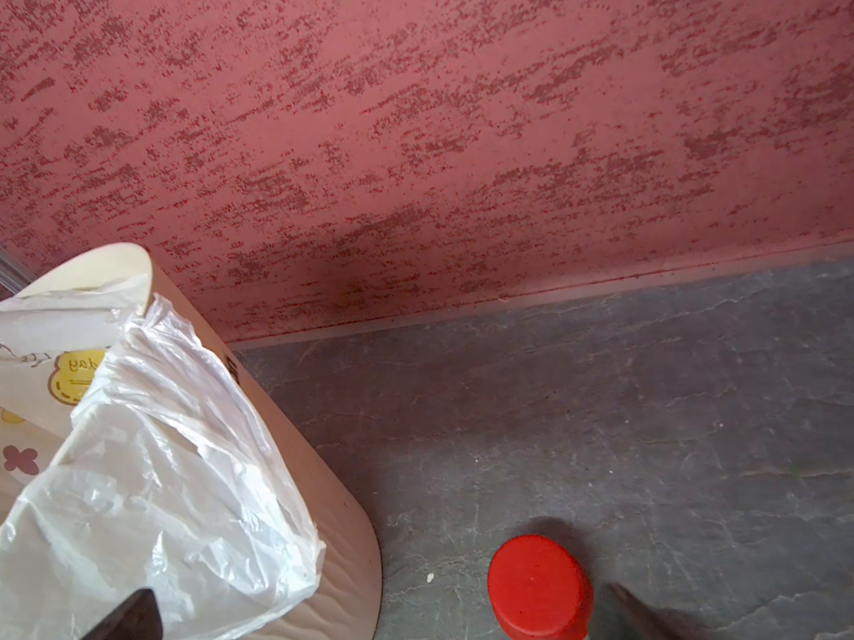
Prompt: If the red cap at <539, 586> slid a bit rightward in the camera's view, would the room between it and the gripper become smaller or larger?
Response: larger

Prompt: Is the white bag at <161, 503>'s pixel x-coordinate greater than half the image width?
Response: no

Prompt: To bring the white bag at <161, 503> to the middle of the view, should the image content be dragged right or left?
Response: right

